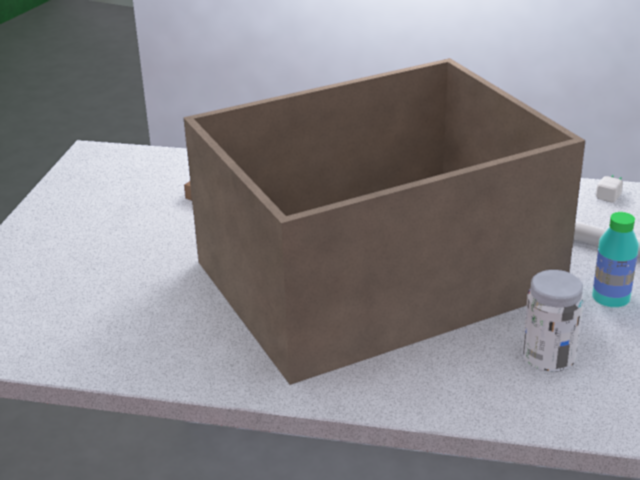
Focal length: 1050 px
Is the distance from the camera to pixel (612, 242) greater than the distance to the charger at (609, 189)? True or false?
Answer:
False
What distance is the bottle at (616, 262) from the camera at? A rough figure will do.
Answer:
1.3m
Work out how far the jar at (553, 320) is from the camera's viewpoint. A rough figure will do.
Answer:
1.2m
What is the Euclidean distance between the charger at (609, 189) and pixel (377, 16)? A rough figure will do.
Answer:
0.6m
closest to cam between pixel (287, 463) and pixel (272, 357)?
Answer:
Pixel (272, 357)
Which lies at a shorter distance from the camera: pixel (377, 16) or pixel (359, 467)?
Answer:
Pixel (377, 16)
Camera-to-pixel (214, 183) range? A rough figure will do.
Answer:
1.3m
